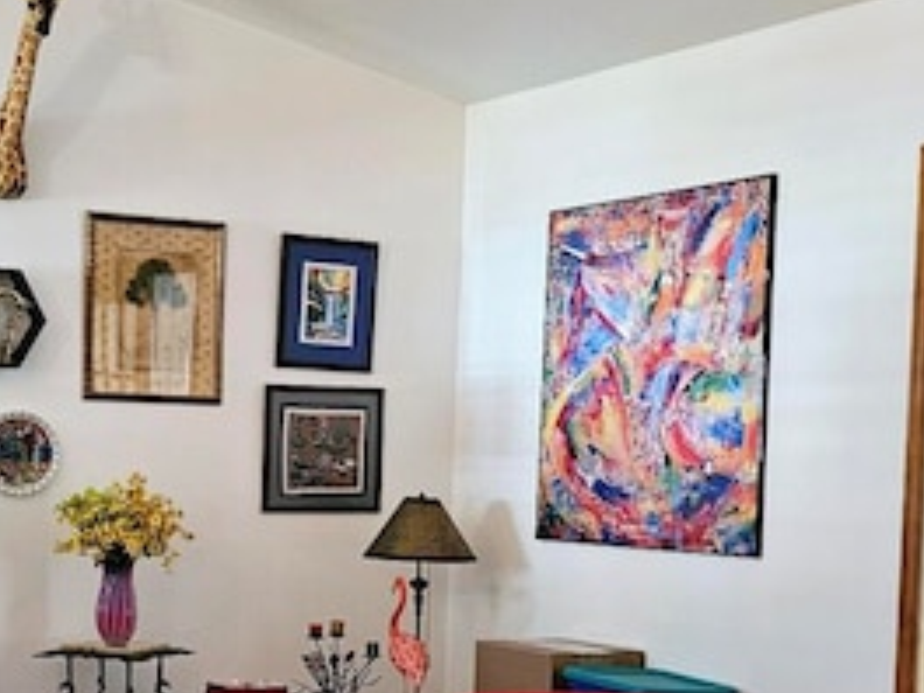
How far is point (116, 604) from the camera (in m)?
5.672
